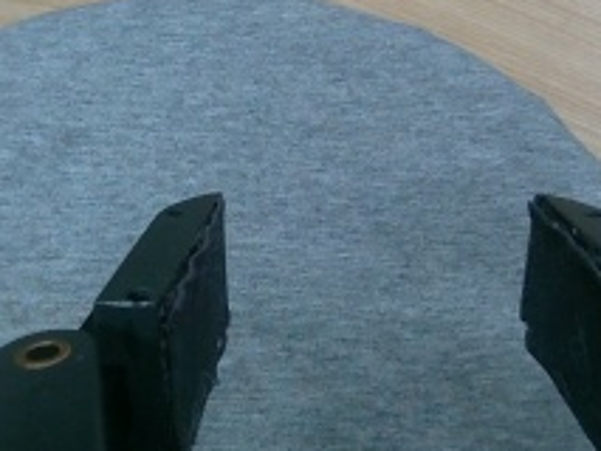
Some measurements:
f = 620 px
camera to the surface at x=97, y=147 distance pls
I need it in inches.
The camera is 6.1 inches from the surface at x=97, y=147.

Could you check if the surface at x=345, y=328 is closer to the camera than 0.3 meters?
yep

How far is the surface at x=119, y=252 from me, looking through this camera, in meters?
Somewhere near 0.144 meters.

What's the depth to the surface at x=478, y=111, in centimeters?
Its depth is about 16.1 centimeters.

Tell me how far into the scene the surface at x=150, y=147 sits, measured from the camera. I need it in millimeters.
157 millimeters, roughly.

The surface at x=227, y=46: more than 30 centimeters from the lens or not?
nope

